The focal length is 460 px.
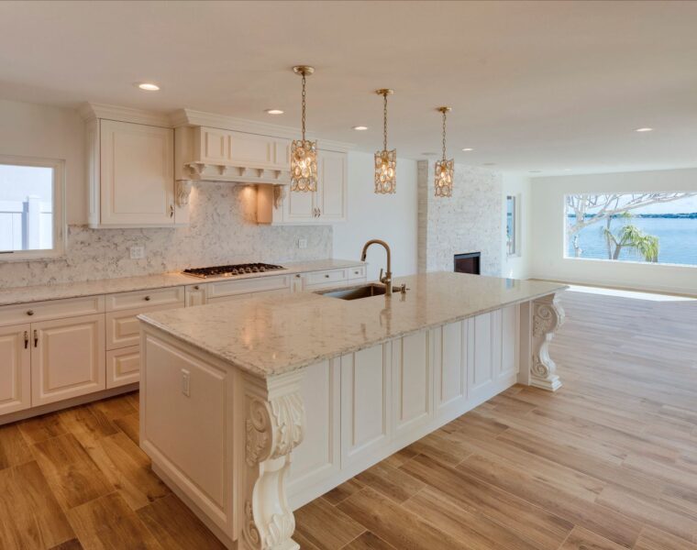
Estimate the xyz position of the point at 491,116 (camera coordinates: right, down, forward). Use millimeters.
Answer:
(1342, -1489, 4355)

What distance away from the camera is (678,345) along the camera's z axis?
17.5 ft

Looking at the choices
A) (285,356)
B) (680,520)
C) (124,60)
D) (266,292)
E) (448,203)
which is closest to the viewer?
(285,356)

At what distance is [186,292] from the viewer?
409 centimetres

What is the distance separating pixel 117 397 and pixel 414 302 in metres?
2.66

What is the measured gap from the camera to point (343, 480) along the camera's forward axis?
2.58m

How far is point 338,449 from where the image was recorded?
8.27ft

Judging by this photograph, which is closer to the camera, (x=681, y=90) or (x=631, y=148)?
(x=681, y=90)

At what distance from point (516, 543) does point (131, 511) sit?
187 cm

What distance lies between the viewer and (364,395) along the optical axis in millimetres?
2631

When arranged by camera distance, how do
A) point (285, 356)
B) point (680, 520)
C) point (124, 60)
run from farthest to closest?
point (124, 60) → point (680, 520) → point (285, 356)

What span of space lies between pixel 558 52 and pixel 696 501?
2.58 meters

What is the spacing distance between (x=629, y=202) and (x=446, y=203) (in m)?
4.89

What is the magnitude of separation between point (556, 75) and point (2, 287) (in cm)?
442

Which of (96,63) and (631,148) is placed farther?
(631,148)

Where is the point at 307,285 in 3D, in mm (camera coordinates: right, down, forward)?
(-448, 116, 5078)

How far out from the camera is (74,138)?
13.2ft

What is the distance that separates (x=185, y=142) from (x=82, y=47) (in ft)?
5.31

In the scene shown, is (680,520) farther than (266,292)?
No

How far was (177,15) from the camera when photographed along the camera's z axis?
7.24 feet

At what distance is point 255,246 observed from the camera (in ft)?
17.4

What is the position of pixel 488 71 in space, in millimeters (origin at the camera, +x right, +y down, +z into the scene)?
(919, -1335, 3041)

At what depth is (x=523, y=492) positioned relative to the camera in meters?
2.50
